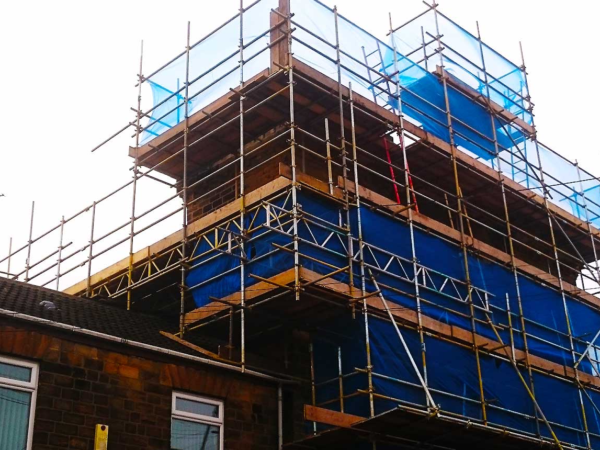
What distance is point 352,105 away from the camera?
1732 centimetres

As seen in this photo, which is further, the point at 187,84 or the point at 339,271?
the point at 187,84

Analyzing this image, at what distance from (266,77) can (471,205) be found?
601cm

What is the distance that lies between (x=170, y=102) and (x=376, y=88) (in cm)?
477

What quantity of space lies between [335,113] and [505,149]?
6295 millimetres

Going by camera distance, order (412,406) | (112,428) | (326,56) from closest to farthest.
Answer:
1. (112,428)
2. (412,406)
3. (326,56)

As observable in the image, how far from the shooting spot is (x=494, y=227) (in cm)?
2184

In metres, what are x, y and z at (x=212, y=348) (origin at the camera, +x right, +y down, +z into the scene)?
(-1.60, 2.26, 15.55)

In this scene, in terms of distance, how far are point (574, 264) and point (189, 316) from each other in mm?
12175

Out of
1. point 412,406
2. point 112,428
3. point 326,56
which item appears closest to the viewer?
point 112,428

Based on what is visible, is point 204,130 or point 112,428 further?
point 204,130

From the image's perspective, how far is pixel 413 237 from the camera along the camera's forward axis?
56.2 ft

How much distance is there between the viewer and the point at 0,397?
11.6m

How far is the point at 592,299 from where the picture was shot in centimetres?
2183

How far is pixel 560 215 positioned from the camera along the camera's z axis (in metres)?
22.2

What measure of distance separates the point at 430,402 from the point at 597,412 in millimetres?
7094

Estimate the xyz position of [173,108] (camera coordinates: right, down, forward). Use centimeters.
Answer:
(-291, -269, 1959)

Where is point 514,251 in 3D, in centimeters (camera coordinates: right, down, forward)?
(560, 69, 2213)

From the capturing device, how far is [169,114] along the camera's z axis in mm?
19408

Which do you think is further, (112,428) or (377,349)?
(377,349)

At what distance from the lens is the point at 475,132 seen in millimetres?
20986

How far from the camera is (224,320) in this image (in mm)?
15954

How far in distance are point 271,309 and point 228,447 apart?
8.30 ft
